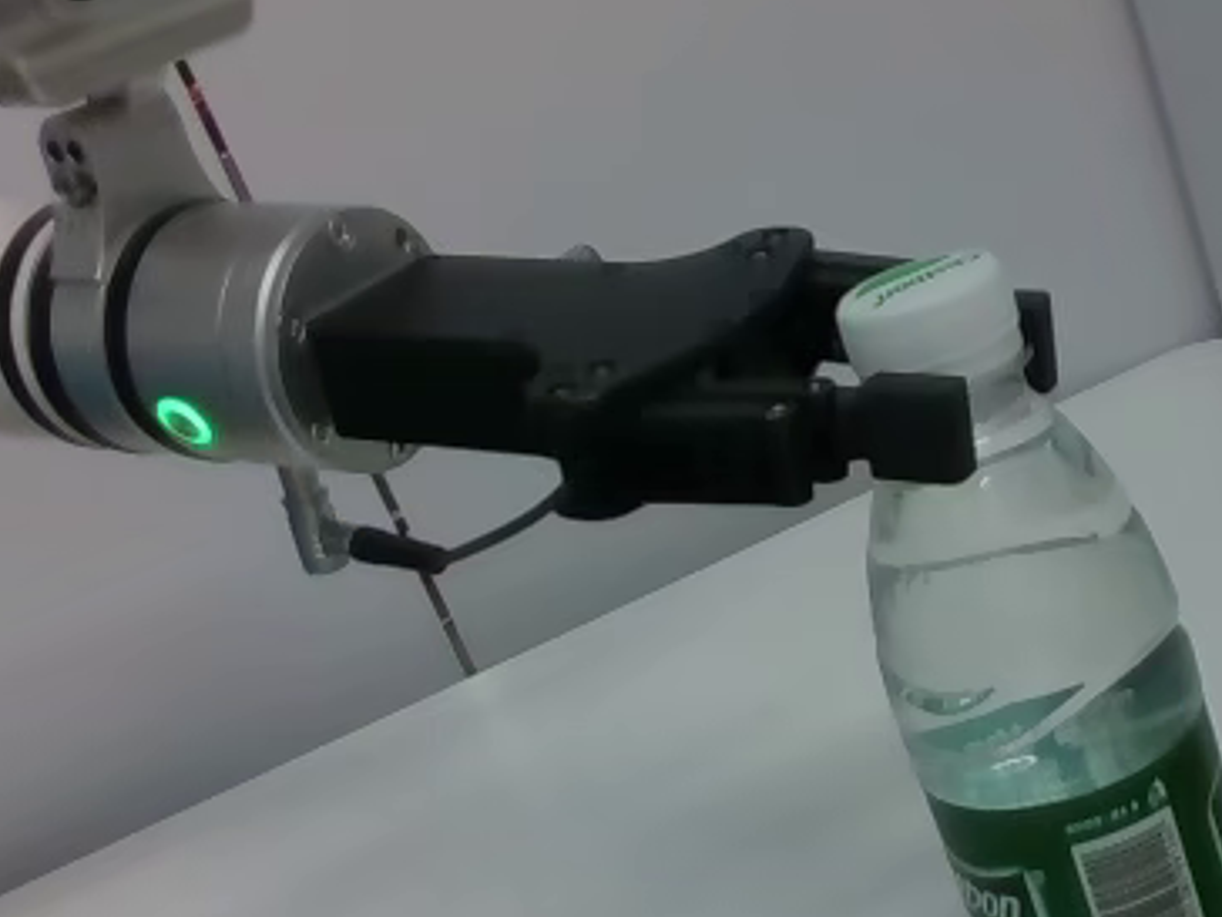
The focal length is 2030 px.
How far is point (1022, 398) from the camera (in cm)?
36.5
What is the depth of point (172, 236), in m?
0.40
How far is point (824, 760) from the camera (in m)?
0.63
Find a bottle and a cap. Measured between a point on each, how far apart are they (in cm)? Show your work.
Bottle: at (1039, 666), depth: about 37.3 cm
Cap: at (941, 314), depth: about 35.2 cm
Difference across the image: about 6.4 cm
Depth difference = 37.3 - 35.2 = 2.1 cm
Distance = sqrt(difference across the image^2 + depth difference^2) = sqrt(6.4^2 + 2.1^2) = 6.7 cm
